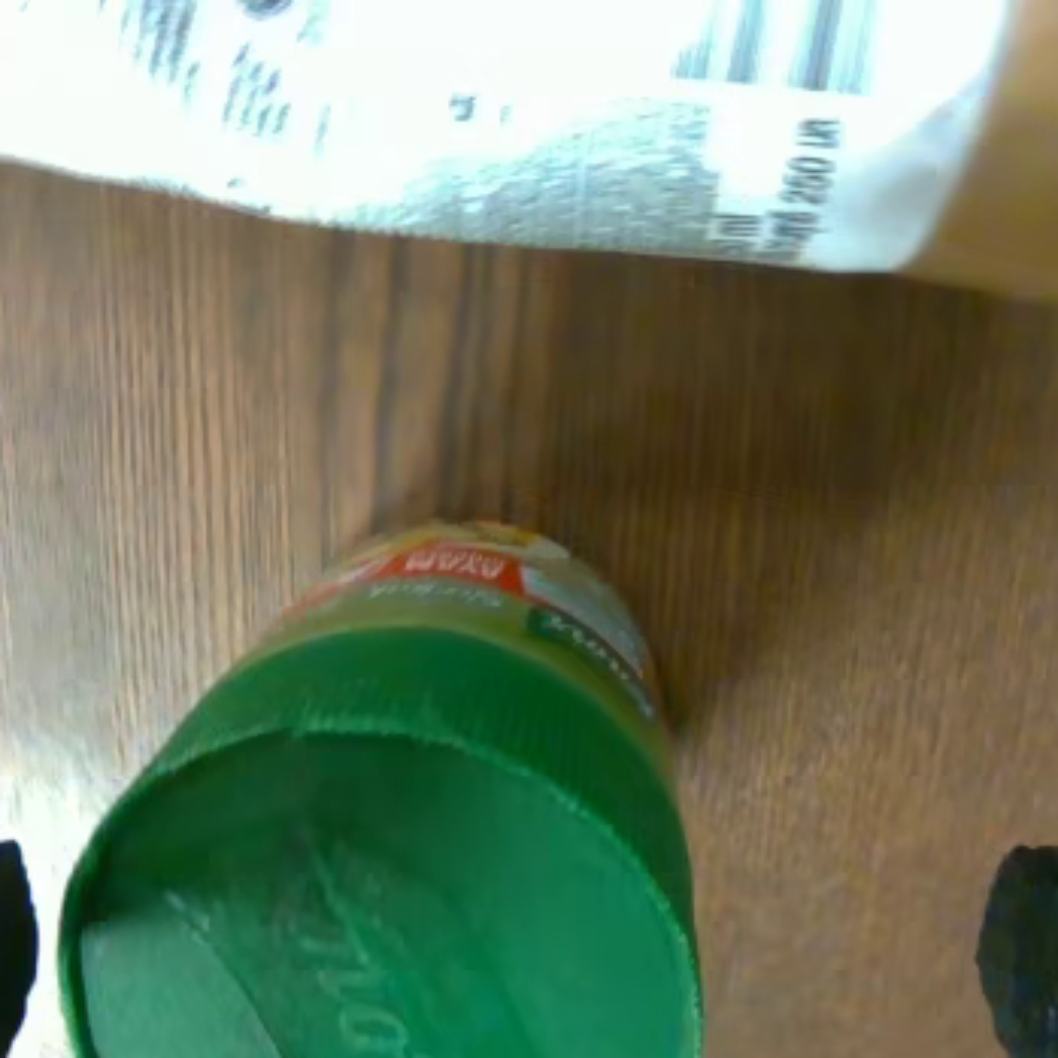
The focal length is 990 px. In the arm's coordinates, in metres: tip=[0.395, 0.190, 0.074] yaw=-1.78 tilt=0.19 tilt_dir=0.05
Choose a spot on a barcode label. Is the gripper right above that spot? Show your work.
Barcode label: at (786, 43)
Going straight down, the gripper lands at: (489, 904)
Gap right in the picture ≈ 0.030 m
Gap up in the picture ≈ 0.084 m
Picture right, in the arm's axes = (cos(yaw), sin(yaw)) = (cos(-1.78), sin(-1.78)) = (-0.208, -0.978)
Picture up, in the arm's axes = (-sin(yaw), cos(yaw)) = (0.978, -0.208)
Move = gap right × picture right + gap up × picture up = 0.030 × (-0.208, -0.978) + 0.084 × (0.978, -0.208) = (0.076, -0.047) m
Goal = tip + move = (0.395, 0.190) + (0.076, -0.047) = (0.471, 0.143) m
Length of the move = √(0.076² + (-0.047)²) = 0.089 m
Lined up (within 0.02 m)? 0.089 ≥ 0.02, so no
